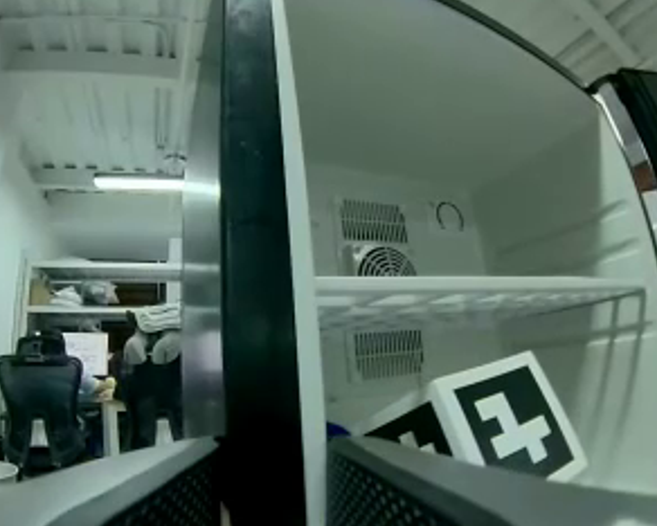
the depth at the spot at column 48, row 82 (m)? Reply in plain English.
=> Approximately 1.86 meters.
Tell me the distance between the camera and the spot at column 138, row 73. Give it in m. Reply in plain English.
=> It's roughly 1.91 meters from the lens.
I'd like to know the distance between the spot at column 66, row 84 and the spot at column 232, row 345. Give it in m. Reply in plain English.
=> ~3.01 meters
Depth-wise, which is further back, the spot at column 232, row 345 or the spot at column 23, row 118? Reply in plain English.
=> The spot at column 23, row 118 is farther.
